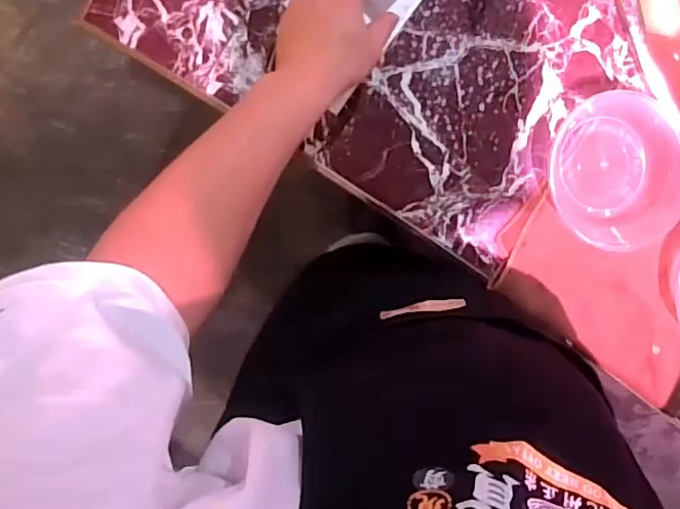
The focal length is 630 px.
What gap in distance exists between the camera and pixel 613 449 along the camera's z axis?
363mm

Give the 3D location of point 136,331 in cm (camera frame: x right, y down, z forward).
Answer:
(-11.0, 4.2, 32.7)

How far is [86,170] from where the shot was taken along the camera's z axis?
1414 mm

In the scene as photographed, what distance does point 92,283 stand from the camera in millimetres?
343

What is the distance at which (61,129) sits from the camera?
1.39 metres

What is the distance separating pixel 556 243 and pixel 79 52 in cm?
121.9

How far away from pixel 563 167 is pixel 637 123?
0.287 ft

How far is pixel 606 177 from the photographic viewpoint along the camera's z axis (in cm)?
55.3

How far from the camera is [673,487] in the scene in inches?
55.89

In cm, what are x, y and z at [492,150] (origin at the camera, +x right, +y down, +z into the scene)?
(14.1, -9.6, 56.6)

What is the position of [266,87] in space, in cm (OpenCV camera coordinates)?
(-5.4, -12.6, 46.0)

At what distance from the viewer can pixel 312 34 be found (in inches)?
18.71

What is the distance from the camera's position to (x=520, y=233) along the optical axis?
57.5 centimetres

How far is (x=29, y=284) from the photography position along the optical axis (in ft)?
1.11
